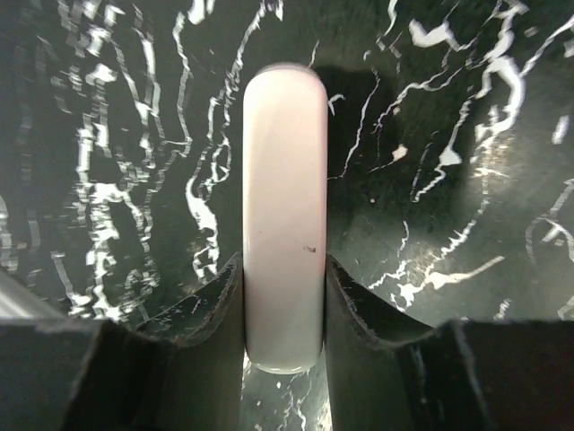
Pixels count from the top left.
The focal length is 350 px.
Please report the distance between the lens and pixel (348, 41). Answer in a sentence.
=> The camera is 151 mm from pixel (348, 41).
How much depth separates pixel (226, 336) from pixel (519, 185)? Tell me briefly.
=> 53 mm more distance.
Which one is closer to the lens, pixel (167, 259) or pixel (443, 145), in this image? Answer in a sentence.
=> That would be pixel (443, 145).
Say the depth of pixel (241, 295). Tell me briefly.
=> 119 mm, roughly.
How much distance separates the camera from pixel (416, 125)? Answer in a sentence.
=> It's roughly 152 mm from the lens.
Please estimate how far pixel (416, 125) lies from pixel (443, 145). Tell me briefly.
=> About 14 mm apart.
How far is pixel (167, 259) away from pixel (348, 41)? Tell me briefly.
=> 179 mm
